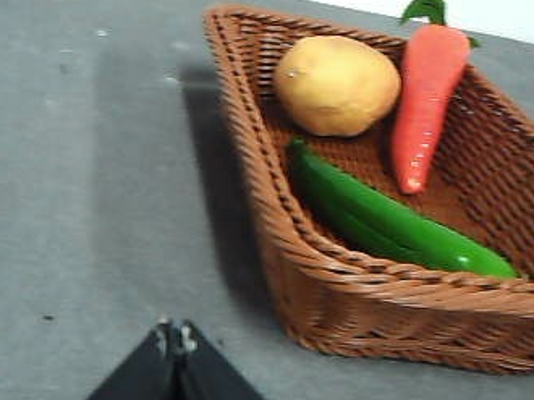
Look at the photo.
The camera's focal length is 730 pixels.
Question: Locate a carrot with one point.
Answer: (x=426, y=99)

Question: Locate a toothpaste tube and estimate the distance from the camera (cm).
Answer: toothpaste tube not visible

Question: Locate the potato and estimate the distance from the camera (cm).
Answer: (x=337, y=83), 44.3 centimetres

